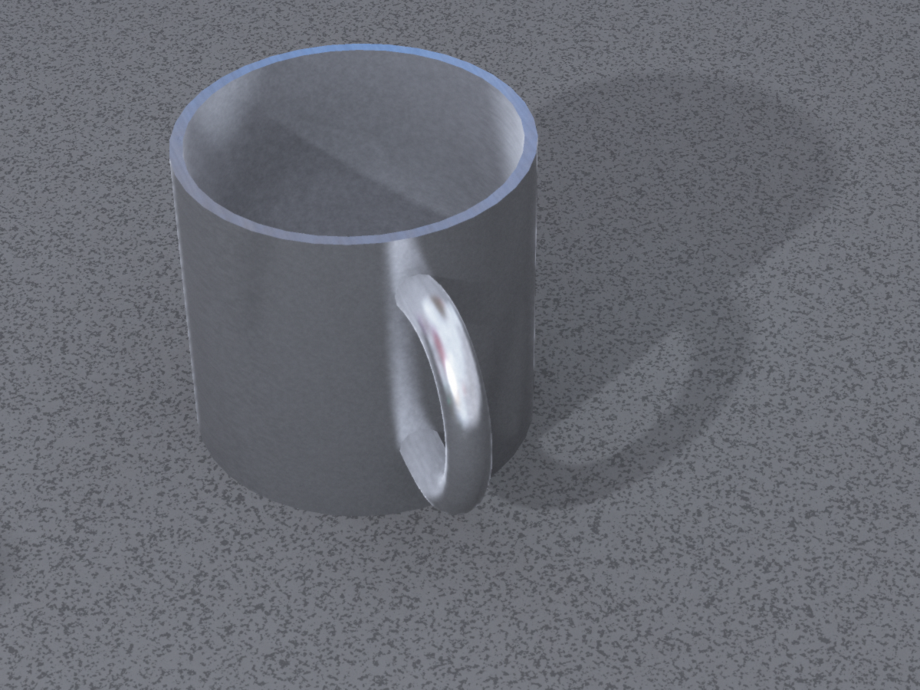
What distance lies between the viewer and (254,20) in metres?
0.704

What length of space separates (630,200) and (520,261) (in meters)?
0.124

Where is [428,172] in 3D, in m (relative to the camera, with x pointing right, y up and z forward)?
(-0.008, 0.043, 0.554)

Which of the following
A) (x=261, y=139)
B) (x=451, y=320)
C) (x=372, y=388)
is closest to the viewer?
(x=451, y=320)

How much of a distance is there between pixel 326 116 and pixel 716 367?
0.117 m

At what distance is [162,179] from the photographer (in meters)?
0.633

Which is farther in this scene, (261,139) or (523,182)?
(261,139)

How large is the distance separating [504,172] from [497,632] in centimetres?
11.3

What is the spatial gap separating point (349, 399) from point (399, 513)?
0.037 meters

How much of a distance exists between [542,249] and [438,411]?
0.358ft

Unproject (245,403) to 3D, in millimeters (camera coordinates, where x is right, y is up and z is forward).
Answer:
(-49, -13, 511)

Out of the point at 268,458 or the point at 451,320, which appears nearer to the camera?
the point at 451,320

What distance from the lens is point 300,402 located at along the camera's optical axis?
50.2 cm

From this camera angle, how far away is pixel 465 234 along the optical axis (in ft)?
1.581

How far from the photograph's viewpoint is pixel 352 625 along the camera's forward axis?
49.3cm

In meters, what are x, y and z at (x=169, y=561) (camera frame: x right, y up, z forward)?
(-0.067, -0.050, 0.510)

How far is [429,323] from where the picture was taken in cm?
46.8

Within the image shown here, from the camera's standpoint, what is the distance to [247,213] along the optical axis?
1.806 ft

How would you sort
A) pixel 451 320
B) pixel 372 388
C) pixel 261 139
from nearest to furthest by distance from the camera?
pixel 451 320 < pixel 372 388 < pixel 261 139

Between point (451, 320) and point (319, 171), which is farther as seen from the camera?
point (319, 171)

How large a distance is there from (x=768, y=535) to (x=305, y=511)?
0.355 feet

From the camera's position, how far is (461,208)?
0.555m

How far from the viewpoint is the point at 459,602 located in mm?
498
